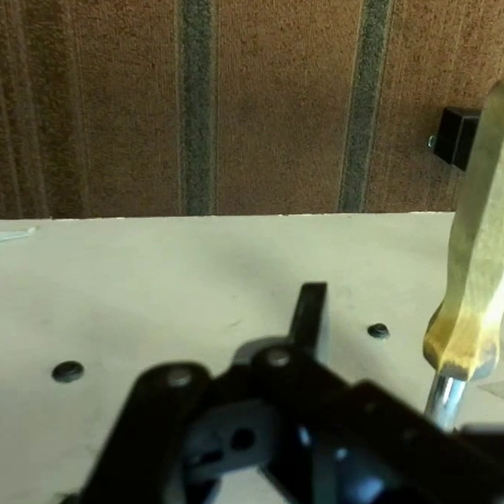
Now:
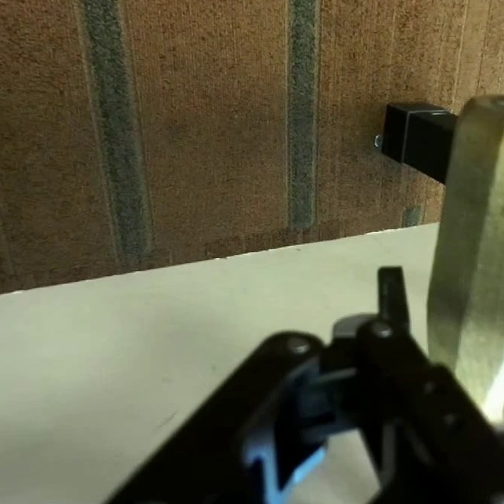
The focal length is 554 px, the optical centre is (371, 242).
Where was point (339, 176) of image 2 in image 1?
[390, 170]
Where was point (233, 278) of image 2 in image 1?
[292, 232]
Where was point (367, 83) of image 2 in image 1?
[428, 85]
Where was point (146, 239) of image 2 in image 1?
[208, 207]
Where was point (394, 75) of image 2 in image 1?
[454, 81]
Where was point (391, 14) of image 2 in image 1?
[458, 23]
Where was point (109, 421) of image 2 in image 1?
[190, 318]
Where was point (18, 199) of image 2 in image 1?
[103, 157]
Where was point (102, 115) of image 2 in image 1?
[185, 89]
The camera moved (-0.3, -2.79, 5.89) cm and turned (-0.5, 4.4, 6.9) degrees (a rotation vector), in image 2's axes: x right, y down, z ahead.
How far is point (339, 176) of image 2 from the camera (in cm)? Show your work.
Same point in image 1: (390, 170)
Lens distortion: small
Without the rotation = (390, 170) rotated by (0.5, -4.4, -6.9) degrees = (338, 166)
Parallax in y = 166 - 176 = -10 px
Pixels from centre = 166 - 242 = -76 px
Depth = (focal length × move down - pixels from centre × move ahead) / parallax = (554 × (-2.79) - (-76) × 5.89) / (-10) = (-1545.66 - (-447.64)) / (-10) = -1098.02 / (-10) = 109.8 cm
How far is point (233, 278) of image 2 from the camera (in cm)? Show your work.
Same point in image 1: (292, 232)
Lens distortion: small
Without the rotation = (292, 232) rotated by (0.5, -4.4, -6.9) degrees = (247, 239)
Parallax in y = 239 - 278 = -39 px
Pixels from centre = 239 - 242 = -3 px
Depth = (focal length × move down - pixels from centre × move ahead) / parallax = (554 × (-2.79) - (-3) × 5.89) / (-39) = (-1545.66 - (-17.67)) / (-39) = -1527.99 / (-39) = 39.2 cm
